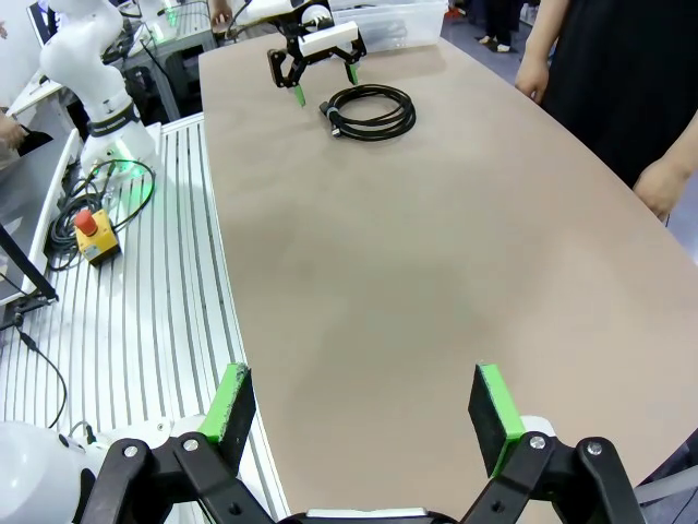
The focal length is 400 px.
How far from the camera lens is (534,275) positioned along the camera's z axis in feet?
1.365

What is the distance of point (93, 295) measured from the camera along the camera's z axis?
2.054ft

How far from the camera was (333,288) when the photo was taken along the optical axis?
42.4cm

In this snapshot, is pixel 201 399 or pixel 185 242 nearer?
pixel 201 399

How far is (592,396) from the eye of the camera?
32.5cm

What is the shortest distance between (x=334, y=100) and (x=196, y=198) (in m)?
0.343

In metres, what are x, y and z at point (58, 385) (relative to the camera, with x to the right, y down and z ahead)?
(-0.493, 0.197, 0.514)

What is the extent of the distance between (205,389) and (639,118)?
81.1 centimetres

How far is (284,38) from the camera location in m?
0.910

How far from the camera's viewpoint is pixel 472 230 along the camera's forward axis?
46.2cm

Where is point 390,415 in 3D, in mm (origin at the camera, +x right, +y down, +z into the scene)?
(37, 131, 336)

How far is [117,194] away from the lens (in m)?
0.799

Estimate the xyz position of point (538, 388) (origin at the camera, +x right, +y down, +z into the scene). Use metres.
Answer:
(0.182, 0.114, 0.338)

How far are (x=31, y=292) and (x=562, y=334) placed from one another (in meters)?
0.862

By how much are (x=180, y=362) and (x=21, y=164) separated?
92.7 centimetres

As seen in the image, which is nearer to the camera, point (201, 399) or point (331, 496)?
point (331, 496)

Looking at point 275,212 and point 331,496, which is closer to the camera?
point 331,496

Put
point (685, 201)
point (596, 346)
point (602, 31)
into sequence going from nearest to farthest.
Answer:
point (596, 346) < point (602, 31) < point (685, 201)

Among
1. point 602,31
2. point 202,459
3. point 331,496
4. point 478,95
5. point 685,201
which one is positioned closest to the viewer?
point 202,459

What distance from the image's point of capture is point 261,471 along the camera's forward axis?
433 millimetres

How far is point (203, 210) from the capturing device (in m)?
0.733

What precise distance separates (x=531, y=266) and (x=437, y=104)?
37.1 cm

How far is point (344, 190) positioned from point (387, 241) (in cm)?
10.7
